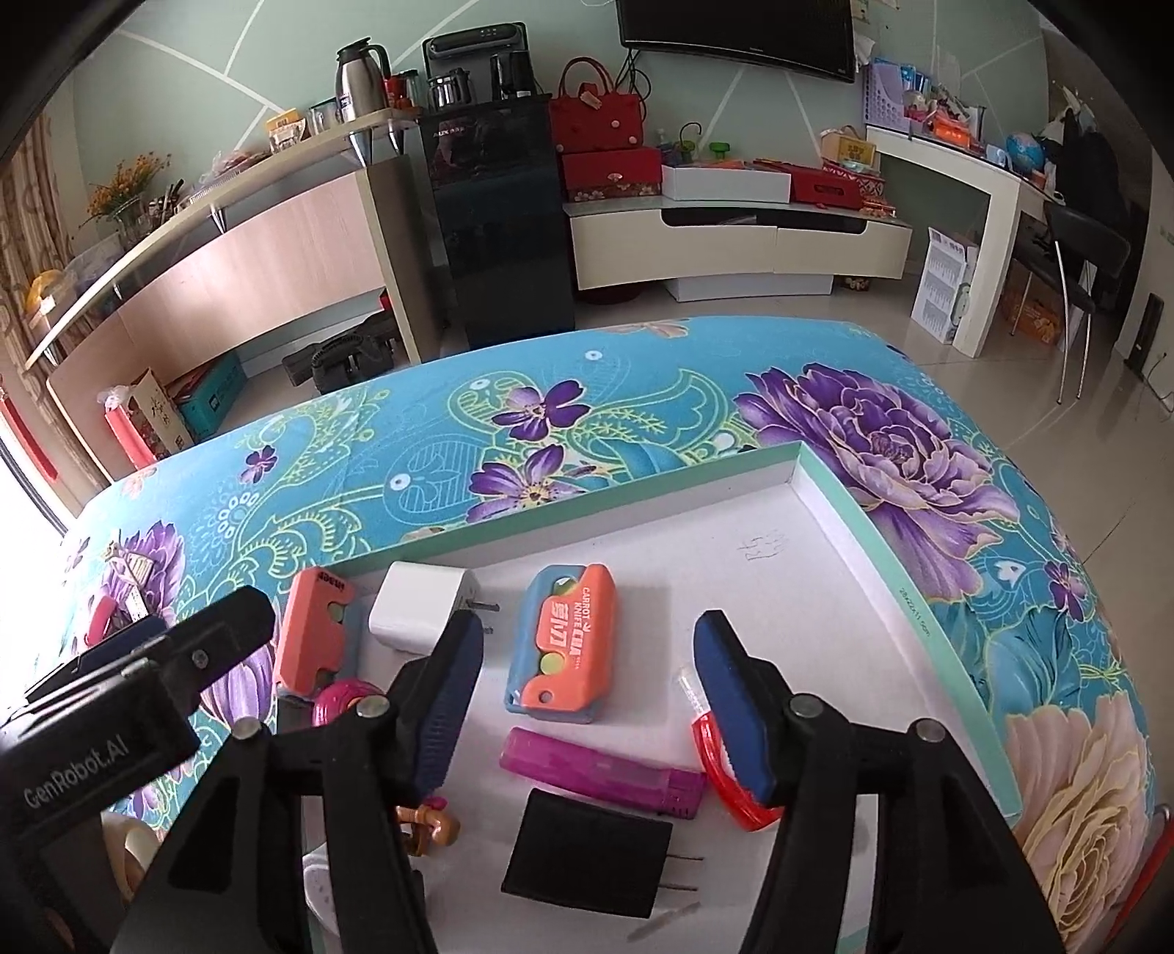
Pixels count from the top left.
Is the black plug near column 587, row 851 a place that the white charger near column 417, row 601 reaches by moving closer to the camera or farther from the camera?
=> Closer.
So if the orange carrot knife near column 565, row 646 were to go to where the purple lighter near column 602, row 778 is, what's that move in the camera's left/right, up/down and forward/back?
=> Right 15 millimeters, down 46 millimeters, back 29 millimeters.
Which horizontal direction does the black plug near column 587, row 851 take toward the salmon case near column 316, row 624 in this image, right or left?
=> Left.
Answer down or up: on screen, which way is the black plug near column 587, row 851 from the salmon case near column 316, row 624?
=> Down.
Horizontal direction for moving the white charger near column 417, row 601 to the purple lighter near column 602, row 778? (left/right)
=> Right.
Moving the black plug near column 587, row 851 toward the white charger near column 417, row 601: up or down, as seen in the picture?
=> Up.
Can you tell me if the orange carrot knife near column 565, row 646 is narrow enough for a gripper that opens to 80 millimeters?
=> Yes.
